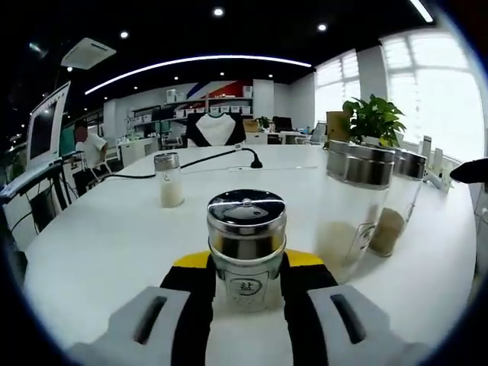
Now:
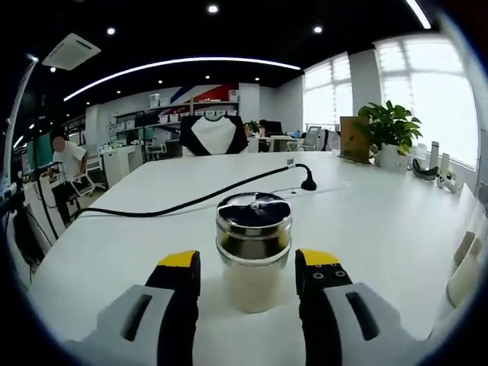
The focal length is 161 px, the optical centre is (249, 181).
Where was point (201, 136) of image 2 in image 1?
[204, 131]
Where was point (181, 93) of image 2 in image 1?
[196, 89]
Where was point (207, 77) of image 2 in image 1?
[222, 73]
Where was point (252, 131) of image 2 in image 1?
[263, 126]
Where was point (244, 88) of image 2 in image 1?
[258, 85]
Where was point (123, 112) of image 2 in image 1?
[141, 107]
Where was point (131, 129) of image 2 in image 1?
[148, 122]
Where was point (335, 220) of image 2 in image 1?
[251, 184]
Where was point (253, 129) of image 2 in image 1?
[263, 124]
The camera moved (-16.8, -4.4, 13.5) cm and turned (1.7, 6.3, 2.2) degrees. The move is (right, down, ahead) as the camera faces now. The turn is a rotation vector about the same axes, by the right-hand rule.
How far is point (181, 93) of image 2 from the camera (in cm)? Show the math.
In image 1: (196, 89)
Lens distortion: too large to triangulate
Depth ~ 415.1 cm
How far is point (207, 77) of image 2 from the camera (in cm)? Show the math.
In image 1: (222, 73)
Lens distortion: too large to triangulate
Depth ~ 397.9 cm
